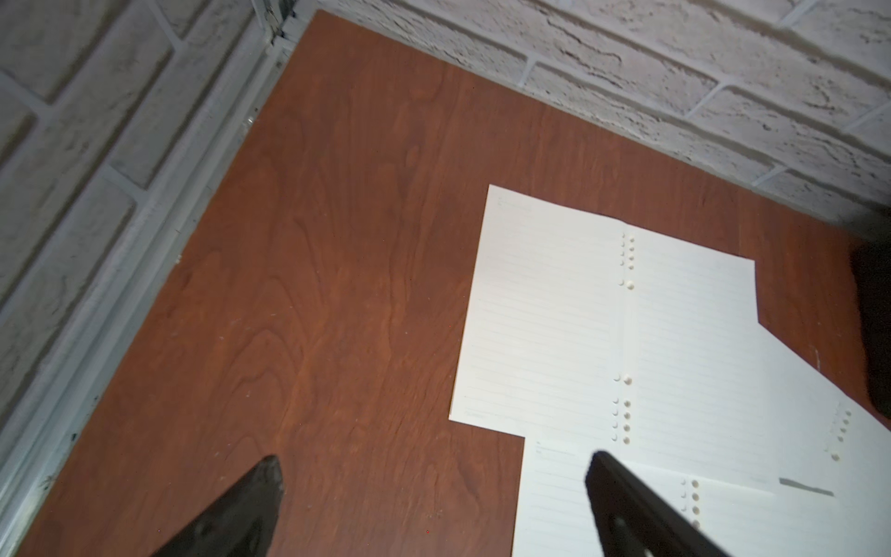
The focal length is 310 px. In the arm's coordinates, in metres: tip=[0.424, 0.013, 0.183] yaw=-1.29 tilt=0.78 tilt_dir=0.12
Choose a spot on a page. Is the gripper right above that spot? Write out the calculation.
Page: at (539, 360)
Spot straight below the gripper: (407, 413)
Gap right in the picture ≈ 0.119 m
Gap up in the picture ≈ 0.041 m
Picture right, in the arm's axes = (cos(yaw), sin(yaw)) = (cos(-1.29), sin(-1.29)) = (0.277, -0.961)
Picture up, in the arm's axes = (-sin(yaw), cos(yaw)) = (0.961, 0.277)
Move = gap right × picture right + gap up × picture up = 0.119 × (0.277, -0.961) + 0.041 × (0.961, 0.277) = (0.072, -0.103) m
Target = tip + move = (0.424, 0.013) + (0.072, -0.103) = (0.496, -0.090) m
Distance to move = √(0.072² + (-0.103)²) = 0.126 m
Lined up (within 0.02 m)? 0.126 ≥ 0.02, so no
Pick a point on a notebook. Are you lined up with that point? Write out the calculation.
Notebook: at (610, 343)
Spot straight below the gripper: (407, 413)
Gap right in the picture ≈ 0.191 m
Gap up in the picture ≈ 0.056 m
Picture right, in the arm's axes = (cos(yaw), sin(yaw)) = (cos(-1.29), sin(-1.29)) = (0.277, -0.961)
Picture up, in the arm's axes = (-sin(yaw), cos(yaw)) = (0.961, 0.277)
Move = gap right × picture right + gap up × picture up = 0.191 × (0.277, -0.961) + 0.056 × (0.961, 0.277) = (0.107, -0.168) m
Target = tip + move = (0.424, 0.013) + (0.107, -0.168) = (0.531, -0.155) m
Distance to move = √(0.107² + (-0.168)²) = 0.199 m
Lined up (within 0.02 m)? 0.199 ≥ 0.02, so no
